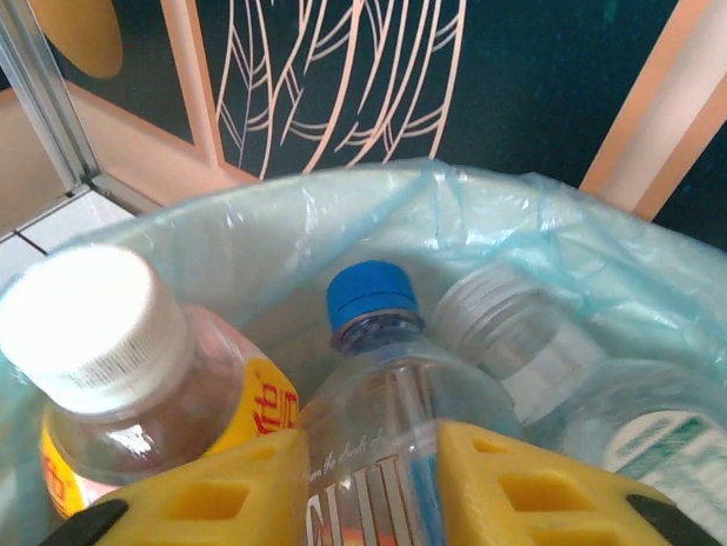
**Question:** Give me the difference in range between the spot at pixel (654, 170) and the spot at pixel (569, 328), the first being farther. Reply in plain English.
**Answer:** Measured from the camera, the spot at pixel (654, 170) sits behind the spot at pixel (569, 328) by 0.071 metres.

**Question:** Give me the difference in range between the spot at pixel (499, 283) and the spot at pixel (47, 310), the first being farther. Reply in plain English.
**Answer:** Measured from the camera, the spot at pixel (499, 283) sits behind the spot at pixel (47, 310) by 0.087 metres.

**Question:** Give me the difference in range between the spot at pixel (545, 222) and the spot at pixel (118, 425), the first being farther. Reply in plain English.
**Answer:** Measured from the camera, the spot at pixel (545, 222) sits behind the spot at pixel (118, 425) by 0.055 metres.

**Question:** Given 0.35 metres, is the light blue bag @ (339, 210) nearer the camera than that? (yes/no)
**Answer:** yes

